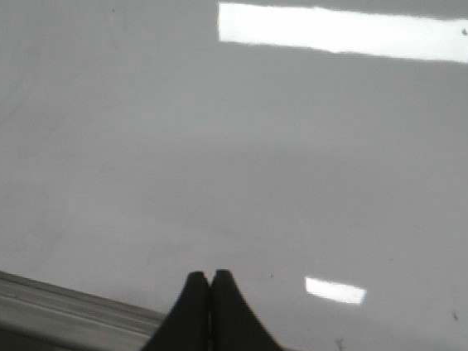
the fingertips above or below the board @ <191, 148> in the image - below
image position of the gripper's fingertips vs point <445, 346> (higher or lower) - higher
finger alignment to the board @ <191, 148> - 0 inches to the left, 1 inch up
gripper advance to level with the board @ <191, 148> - 2 inches
